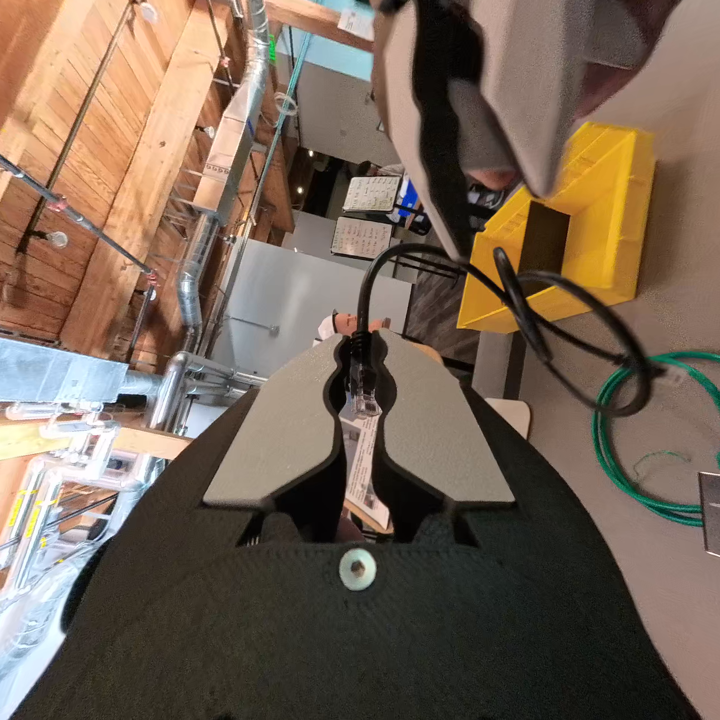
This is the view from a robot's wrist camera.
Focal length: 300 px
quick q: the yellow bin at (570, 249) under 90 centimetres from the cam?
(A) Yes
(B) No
(A)
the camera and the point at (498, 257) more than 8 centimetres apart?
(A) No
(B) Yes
(B)
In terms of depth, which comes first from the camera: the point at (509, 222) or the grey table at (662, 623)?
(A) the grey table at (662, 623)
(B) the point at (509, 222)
(A)
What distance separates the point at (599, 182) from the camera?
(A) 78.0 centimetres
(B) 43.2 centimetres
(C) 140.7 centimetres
(B)
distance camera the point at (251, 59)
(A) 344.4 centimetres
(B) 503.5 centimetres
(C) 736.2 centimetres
(A)
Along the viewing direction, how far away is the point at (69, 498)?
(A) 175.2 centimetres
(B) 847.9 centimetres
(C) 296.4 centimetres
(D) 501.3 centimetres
(C)
